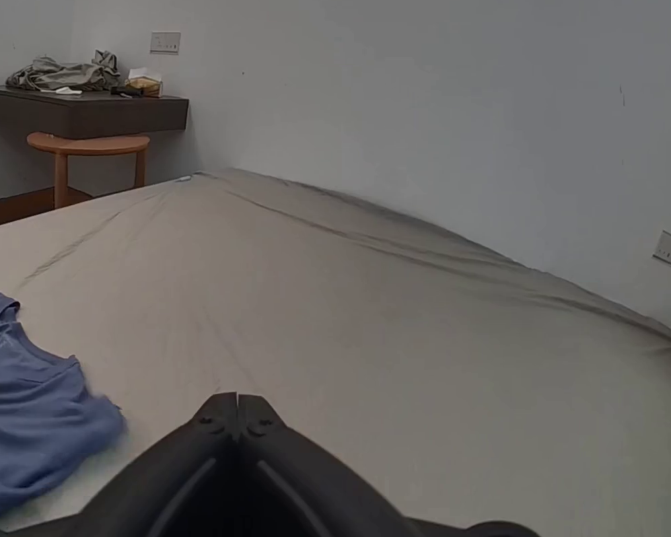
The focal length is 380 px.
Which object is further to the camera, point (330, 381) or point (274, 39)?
point (274, 39)

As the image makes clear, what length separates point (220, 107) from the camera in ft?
4.677

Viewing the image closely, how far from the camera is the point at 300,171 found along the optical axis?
142.1 centimetres

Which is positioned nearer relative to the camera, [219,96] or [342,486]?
[342,486]

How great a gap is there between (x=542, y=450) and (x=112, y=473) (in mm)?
574

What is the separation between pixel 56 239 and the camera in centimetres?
64.4

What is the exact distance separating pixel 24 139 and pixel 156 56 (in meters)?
0.924

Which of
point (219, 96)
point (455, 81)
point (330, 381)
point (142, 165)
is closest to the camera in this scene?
point (330, 381)

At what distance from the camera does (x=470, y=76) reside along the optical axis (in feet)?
3.683

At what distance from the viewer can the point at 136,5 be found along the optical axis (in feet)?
4.413

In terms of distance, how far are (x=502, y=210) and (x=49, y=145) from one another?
147.7 centimetres

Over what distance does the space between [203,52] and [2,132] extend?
3.904 feet

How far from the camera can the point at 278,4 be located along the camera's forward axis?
120.3 cm

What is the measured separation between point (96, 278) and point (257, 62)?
1.108 metres

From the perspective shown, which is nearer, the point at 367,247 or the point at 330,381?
the point at 330,381

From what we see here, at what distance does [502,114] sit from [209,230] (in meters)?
0.982

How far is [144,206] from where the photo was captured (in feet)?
2.972

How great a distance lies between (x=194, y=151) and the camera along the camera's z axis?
153.5cm

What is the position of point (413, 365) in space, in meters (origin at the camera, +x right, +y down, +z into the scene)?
(0.133, 0.158, 0.622)

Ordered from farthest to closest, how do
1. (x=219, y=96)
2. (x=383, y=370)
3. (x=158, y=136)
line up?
(x=158, y=136)
(x=219, y=96)
(x=383, y=370)

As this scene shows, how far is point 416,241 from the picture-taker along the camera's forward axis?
45.87 inches

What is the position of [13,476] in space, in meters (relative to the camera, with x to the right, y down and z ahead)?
(-0.291, 0.216, 0.243)

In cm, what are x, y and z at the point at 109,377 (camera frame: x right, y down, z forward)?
(-27.4, 14.3, 40.9)
